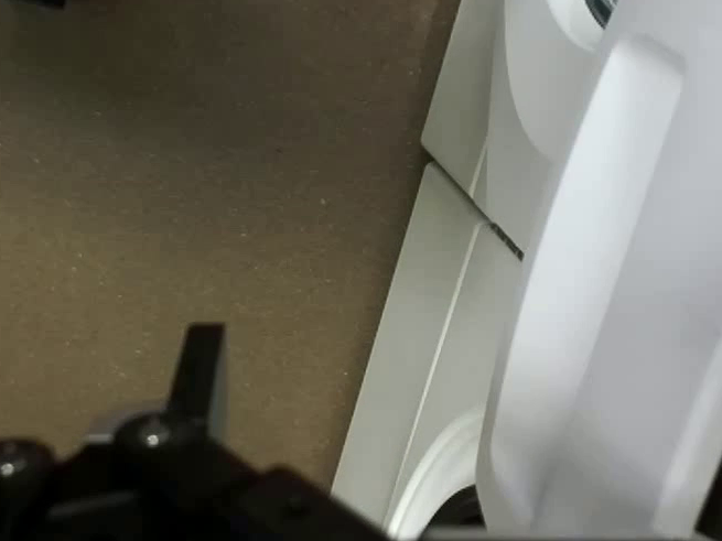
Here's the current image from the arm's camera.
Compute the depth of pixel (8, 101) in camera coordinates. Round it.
77 centimetres, roughly.
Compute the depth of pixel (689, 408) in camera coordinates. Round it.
15 centimetres, roughly.
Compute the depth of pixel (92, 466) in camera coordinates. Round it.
11 centimetres, roughly.
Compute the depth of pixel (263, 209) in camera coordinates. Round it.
83 centimetres, roughly.
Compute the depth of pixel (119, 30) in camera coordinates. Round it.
76 centimetres, roughly.
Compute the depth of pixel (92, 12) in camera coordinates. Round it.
75 centimetres, roughly.
